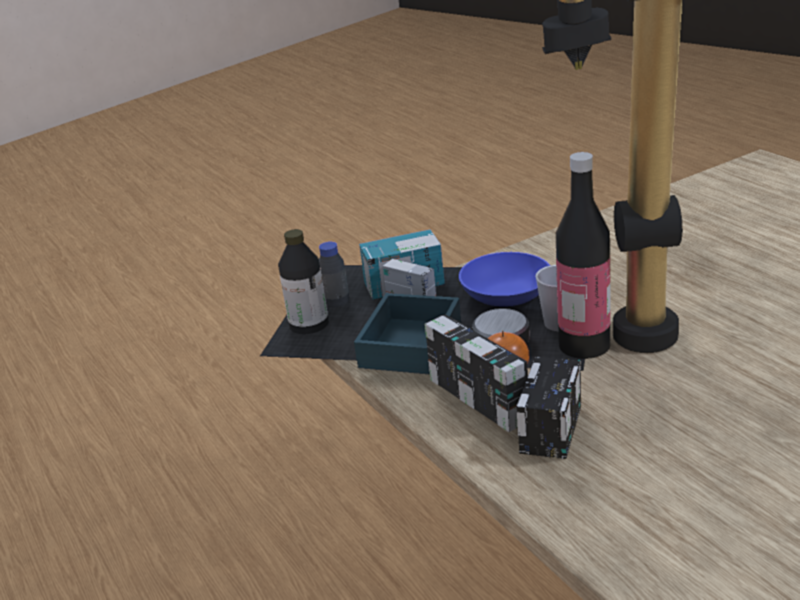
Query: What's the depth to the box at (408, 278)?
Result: That's 1.61 m.
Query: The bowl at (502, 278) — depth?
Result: It's roughly 1.69 m from the lens.
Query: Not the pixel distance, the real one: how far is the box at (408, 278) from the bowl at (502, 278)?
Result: About 0.18 m, straight-line.
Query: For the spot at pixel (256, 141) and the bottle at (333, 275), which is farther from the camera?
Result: Farther: the spot at pixel (256, 141)
